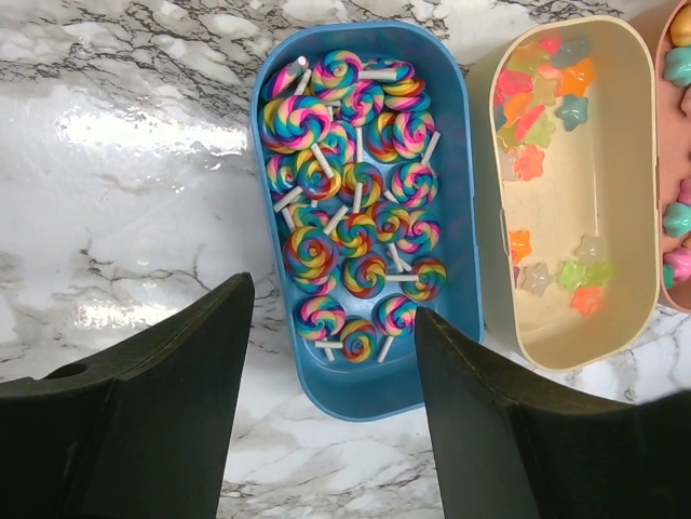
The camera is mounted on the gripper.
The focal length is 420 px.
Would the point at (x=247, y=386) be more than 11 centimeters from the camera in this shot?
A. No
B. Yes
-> B. Yes
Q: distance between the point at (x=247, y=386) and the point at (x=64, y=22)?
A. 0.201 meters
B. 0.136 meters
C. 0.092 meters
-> A. 0.201 meters
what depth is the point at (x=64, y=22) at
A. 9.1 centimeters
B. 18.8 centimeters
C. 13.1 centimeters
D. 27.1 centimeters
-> B. 18.8 centimeters
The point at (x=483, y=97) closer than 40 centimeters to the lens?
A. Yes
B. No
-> A. Yes
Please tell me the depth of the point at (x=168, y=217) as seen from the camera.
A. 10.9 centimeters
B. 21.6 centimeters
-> B. 21.6 centimeters
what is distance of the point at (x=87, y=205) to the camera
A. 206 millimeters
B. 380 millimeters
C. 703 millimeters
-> A. 206 millimeters
